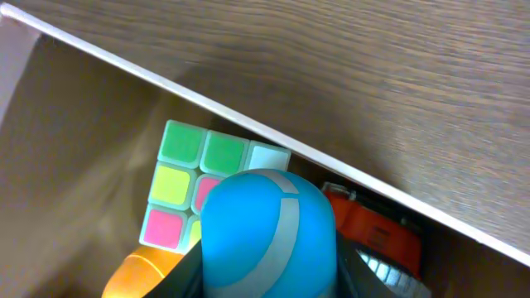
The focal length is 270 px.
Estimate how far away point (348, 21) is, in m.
0.17
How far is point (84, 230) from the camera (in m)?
0.19
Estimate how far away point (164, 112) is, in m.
0.19
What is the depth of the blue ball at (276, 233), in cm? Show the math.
Actual span ≈ 3.8 cm
Endpoints: (202, 233), (334, 233)
Apparent span = 334 − 202 = 132 px
Depth = focal length × actual span / apparent span = 270 × 3.8 / 132 = 7.8 cm
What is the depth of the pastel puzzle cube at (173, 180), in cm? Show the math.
Actual span ≈ 1.9 cm
Endpoints: (167, 207), (177, 166)
Apparent span = √((177 − 167)² + (207 − 166)²) = 42 px
Depth = focal length × actual span / apparent span = 270 × 1.9 / 42 = 12.2 cm
